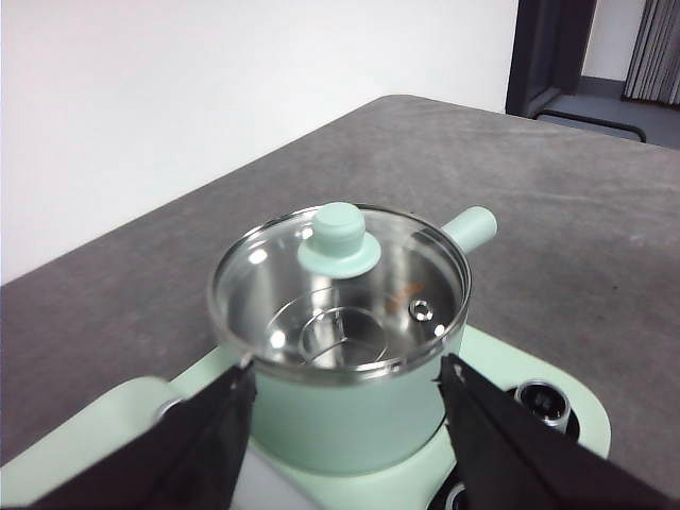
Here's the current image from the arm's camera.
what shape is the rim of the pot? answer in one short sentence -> the rim of the pot is round.
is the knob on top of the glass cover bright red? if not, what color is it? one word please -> green
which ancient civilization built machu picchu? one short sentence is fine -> machu picchu was built by the inca.
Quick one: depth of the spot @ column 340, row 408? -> About 24.7 cm from the camera.
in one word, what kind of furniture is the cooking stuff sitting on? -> table
